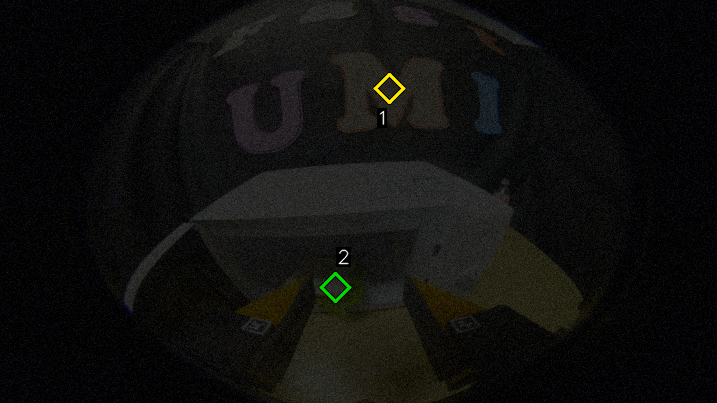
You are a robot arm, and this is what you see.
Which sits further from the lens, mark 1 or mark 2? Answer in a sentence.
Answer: Mark 1 is the farther one.
